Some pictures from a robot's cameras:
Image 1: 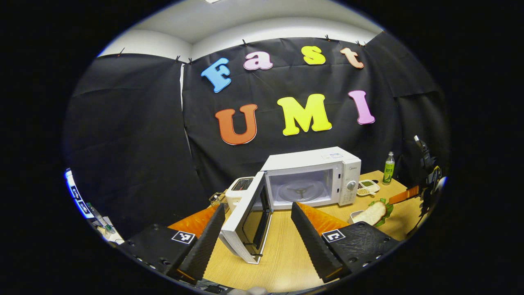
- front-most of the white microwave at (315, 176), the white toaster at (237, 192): The white toaster.
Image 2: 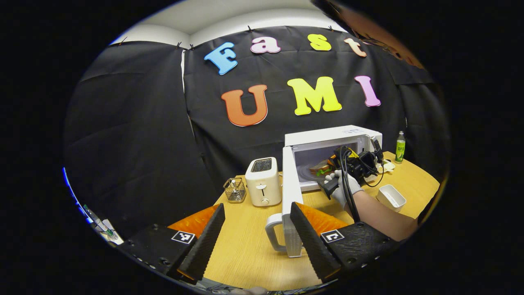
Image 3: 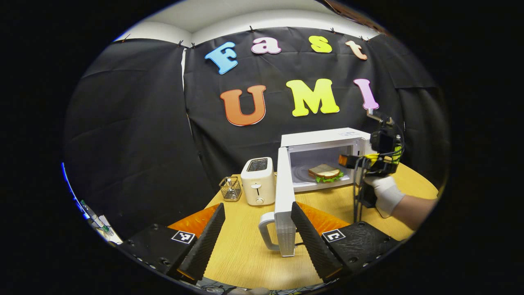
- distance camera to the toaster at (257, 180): 43.3 cm.
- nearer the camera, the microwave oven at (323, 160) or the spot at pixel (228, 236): The spot at pixel (228, 236).
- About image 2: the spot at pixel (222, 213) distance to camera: 13.1 cm.
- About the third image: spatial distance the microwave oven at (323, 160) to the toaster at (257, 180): 40.0 cm.
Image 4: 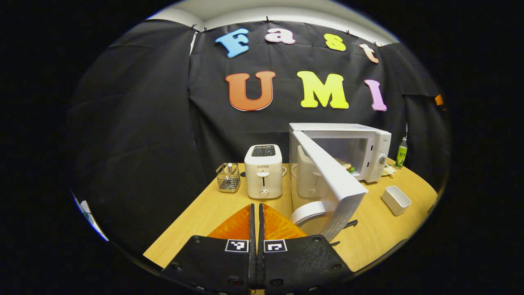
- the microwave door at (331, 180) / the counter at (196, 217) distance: 37.9 cm.
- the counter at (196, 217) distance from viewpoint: 30.5 cm.
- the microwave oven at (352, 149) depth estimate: 48.2 cm.
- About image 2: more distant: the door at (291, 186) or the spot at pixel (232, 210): The spot at pixel (232, 210).
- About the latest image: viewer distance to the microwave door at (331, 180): 10.5 cm.
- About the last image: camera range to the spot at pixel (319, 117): 73.4 cm.
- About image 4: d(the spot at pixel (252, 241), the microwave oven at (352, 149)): 58.8 cm.
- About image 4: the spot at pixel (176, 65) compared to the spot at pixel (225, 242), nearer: The spot at pixel (225, 242).
